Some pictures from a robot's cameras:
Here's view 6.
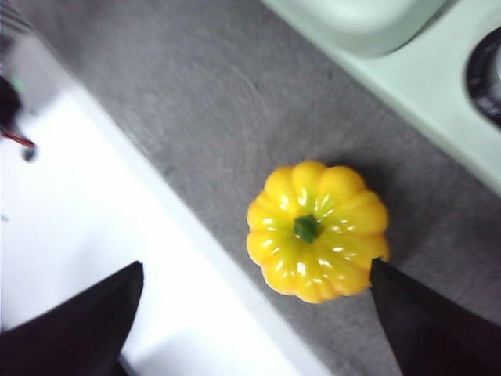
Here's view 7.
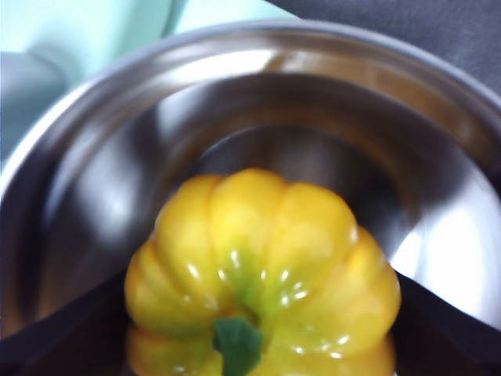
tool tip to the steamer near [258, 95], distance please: About 6.2 centimeters.
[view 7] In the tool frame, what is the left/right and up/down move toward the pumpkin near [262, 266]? Right by 0.0 centimeters and up by 2.6 centimeters.
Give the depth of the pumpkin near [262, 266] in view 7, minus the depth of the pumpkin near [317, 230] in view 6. -10.5 centimeters.
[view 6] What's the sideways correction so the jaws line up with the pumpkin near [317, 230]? Right by 3.1 centimeters.
